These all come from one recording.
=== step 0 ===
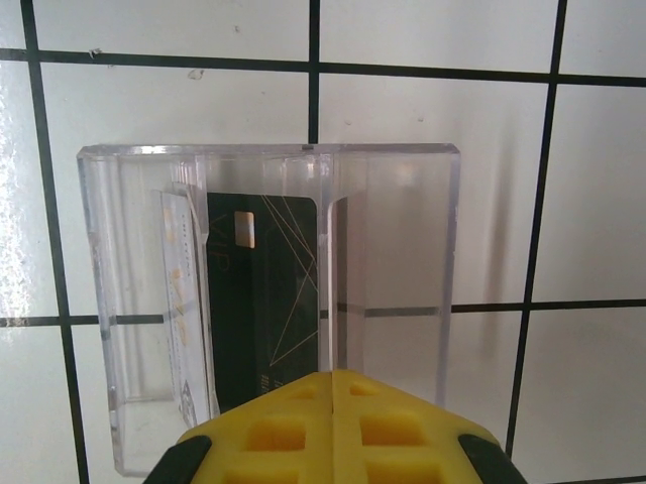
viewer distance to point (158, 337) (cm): 16.4
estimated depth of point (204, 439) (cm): 6.3
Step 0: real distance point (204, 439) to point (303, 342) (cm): 5.6
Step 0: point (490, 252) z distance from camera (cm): 17.7
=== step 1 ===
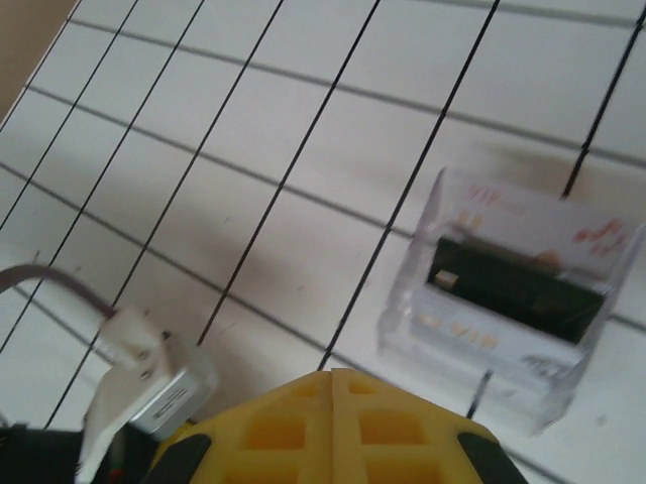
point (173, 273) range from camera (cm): 34.7
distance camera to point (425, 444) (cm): 6.2
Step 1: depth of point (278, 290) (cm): 31.1
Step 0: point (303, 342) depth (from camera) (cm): 11.7
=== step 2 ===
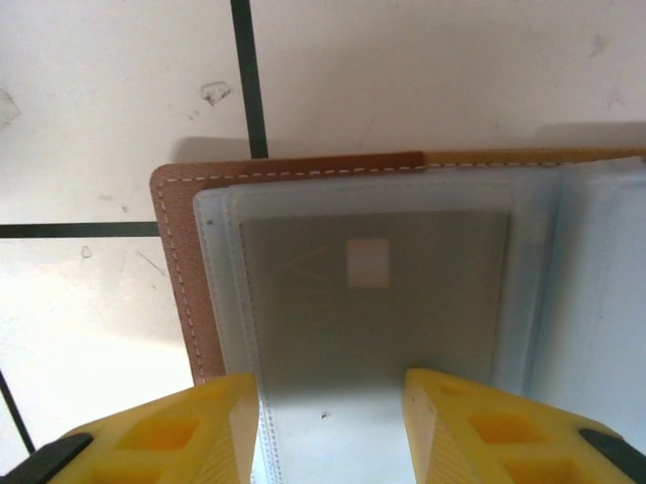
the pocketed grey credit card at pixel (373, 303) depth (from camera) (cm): 8.3
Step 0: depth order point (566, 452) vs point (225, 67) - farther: point (566, 452)
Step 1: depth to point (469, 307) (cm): 21.1
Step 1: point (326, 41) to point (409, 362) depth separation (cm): 9.5
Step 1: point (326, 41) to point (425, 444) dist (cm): 36.9
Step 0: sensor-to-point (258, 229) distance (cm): 11.8
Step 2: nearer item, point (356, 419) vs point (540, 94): point (540, 94)
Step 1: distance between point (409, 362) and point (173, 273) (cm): 21.2
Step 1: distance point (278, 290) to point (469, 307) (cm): 15.1
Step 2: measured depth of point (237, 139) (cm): 8.7
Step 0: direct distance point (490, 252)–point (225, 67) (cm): 13.4
